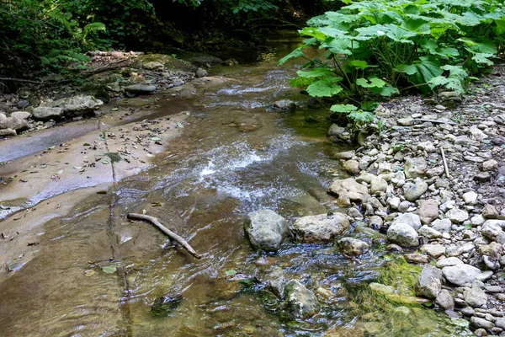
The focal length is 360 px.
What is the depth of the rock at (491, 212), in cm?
315.6
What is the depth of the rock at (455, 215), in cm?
330.9
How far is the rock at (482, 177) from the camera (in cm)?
356.6
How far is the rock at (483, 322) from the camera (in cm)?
230.9
